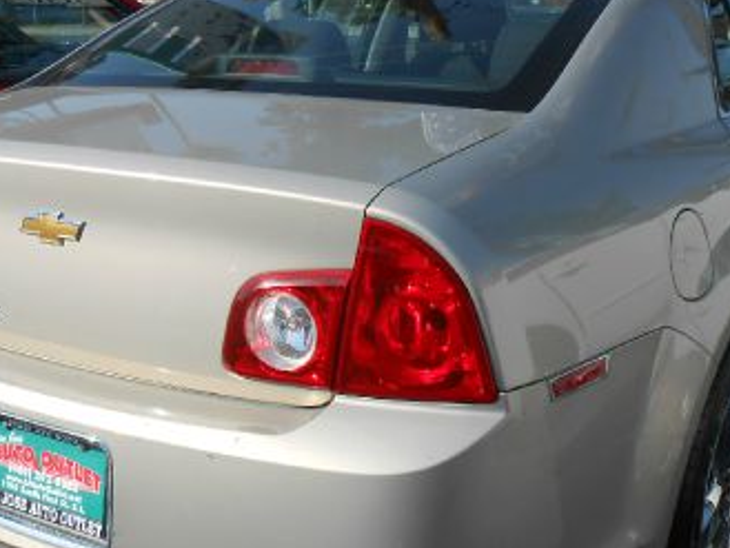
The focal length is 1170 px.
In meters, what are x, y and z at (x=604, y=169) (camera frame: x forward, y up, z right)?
(2.17, 0.19, 0.44)

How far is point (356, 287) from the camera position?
1858 millimetres

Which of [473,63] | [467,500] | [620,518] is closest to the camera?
[467,500]

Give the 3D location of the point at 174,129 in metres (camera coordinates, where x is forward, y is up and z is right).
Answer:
(2.23, 0.27, -0.36)

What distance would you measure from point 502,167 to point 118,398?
30.7 inches

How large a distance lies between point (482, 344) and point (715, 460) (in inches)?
37.1

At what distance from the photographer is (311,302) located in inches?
74.5

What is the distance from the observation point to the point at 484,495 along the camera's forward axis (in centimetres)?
180

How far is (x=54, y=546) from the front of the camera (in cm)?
215

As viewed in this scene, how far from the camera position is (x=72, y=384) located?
212 centimetres

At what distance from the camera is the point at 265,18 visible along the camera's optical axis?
293 centimetres

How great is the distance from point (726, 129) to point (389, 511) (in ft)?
4.47

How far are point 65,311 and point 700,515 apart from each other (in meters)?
1.34

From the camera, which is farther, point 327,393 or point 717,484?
point 717,484

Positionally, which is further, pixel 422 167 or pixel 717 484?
pixel 717 484

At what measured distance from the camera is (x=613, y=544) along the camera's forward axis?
211cm

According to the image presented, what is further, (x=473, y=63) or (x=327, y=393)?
(x=473, y=63)

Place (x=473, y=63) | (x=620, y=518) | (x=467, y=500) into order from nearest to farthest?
1. (x=467, y=500)
2. (x=620, y=518)
3. (x=473, y=63)

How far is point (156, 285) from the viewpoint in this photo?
202cm

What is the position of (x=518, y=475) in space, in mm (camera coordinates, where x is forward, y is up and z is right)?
(1847, -320, 242)

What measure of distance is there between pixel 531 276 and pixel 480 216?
0.13m

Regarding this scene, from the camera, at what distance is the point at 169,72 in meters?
2.79

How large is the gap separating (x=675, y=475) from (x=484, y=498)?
0.62 meters
